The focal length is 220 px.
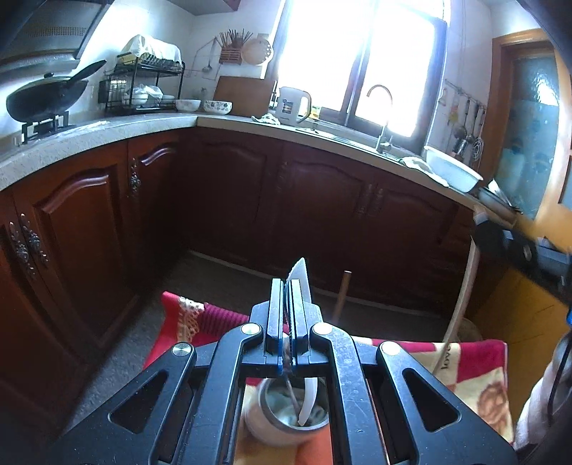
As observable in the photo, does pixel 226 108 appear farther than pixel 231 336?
Yes

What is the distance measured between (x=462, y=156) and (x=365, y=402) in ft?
4.94

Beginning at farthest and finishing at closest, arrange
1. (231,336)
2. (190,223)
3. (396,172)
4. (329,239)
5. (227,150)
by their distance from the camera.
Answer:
(190,223), (329,239), (227,150), (396,172), (231,336)

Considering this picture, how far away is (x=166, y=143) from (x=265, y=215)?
0.52 meters

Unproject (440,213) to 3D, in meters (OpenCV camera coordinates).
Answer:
(0.704, -0.092, 0.801)

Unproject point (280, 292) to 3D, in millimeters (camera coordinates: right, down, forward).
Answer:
(-1, 30, 110)

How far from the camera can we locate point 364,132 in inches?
48.76

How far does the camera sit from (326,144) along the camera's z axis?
0.77 meters

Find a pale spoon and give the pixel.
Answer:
(302, 283)

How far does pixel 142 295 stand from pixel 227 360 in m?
0.96

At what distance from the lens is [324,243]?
0.99 metres

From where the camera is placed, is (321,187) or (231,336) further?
(321,187)

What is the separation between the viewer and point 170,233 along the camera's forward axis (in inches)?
37.19

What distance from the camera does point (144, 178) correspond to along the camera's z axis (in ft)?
2.10

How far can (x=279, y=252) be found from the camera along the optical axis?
41.88 inches

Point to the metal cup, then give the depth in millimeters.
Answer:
(286,411), 182 millimeters

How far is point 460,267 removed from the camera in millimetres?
880

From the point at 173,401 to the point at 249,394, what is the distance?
0.29m

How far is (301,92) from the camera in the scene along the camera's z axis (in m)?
1.04
